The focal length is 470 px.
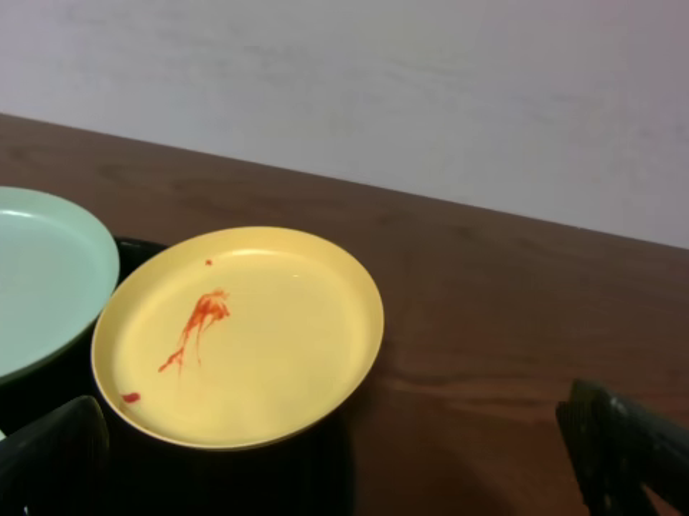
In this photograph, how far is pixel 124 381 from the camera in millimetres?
273

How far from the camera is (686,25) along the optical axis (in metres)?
0.50

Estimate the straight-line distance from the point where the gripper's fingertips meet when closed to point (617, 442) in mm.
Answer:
53

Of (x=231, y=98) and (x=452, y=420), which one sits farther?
(x=231, y=98)

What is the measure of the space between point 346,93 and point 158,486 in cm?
46.3

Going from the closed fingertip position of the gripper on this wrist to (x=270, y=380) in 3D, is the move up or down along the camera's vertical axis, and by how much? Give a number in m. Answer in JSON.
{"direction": "down", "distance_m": 0.042}

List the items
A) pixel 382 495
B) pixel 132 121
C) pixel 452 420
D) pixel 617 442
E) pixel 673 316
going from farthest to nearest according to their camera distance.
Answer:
pixel 132 121
pixel 673 316
pixel 452 420
pixel 382 495
pixel 617 442

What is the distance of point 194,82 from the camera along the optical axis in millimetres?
557

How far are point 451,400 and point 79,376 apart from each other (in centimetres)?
24.2

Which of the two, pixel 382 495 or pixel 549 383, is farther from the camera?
pixel 549 383

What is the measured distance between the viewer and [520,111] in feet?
1.83

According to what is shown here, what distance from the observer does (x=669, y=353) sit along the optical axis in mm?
424

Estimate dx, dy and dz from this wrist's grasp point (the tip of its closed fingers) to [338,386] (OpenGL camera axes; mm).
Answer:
(1, -41, -179)

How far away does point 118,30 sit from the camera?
1.739 ft

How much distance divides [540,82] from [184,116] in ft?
1.41

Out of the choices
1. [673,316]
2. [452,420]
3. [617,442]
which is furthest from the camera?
[673,316]

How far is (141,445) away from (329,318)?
5.39 inches

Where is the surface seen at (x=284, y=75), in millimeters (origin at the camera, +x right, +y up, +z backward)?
(-71, 217, -548)

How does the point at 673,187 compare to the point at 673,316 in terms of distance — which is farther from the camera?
the point at 673,187

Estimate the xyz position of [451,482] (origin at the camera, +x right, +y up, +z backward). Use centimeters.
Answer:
(6.2, -13.0, -27.3)

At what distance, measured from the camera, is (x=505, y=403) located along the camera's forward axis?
13.19 inches

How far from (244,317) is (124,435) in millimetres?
105

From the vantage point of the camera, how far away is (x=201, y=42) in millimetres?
531

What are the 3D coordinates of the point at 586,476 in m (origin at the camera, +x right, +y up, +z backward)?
(0.045, -0.041, -0.090)

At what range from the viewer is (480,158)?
59.2 centimetres

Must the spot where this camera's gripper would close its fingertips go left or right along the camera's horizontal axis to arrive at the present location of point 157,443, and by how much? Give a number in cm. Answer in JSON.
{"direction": "left", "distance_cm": 9.9}

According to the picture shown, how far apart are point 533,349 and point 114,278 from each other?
0.33 m
